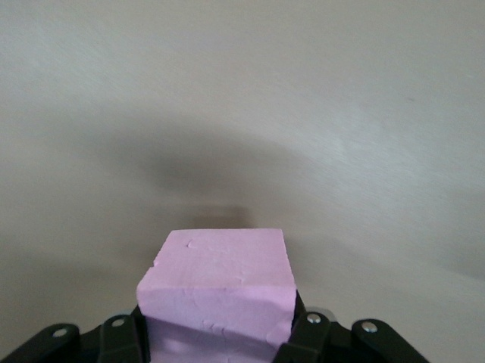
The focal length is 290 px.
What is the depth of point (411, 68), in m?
0.202
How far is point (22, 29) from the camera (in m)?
0.229
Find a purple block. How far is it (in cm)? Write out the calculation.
Location: (216, 295)
Opposite edges: (137, 296), (295, 296)
Size in pixels = 295 - 137 = 158 px
True size ~ 6.0 cm
Depth = focal length * true size / size in pixels = 290 * 6.0 / 158 = 11.0 cm
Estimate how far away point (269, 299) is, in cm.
11.0
